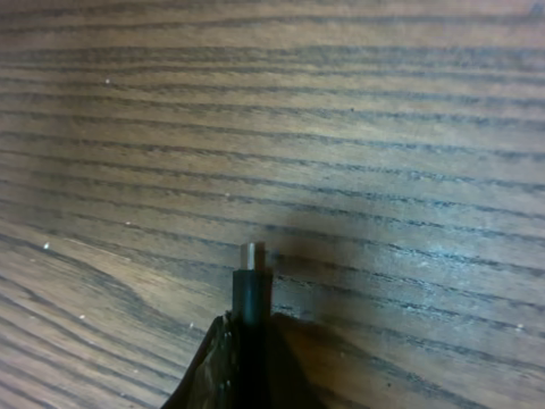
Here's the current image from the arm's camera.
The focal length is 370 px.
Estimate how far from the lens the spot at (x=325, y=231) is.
Estimated at 4.1 inches.

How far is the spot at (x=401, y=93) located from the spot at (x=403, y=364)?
My estimate is 2.9 inches.

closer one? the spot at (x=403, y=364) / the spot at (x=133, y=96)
The spot at (x=403, y=364) is closest.

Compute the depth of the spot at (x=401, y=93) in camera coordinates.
Around 4.2 inches.

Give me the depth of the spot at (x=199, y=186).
The camera is 4.4 inches from the spot at (x=199, y=186).

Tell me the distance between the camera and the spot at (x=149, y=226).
I'd say 4.4 inches.

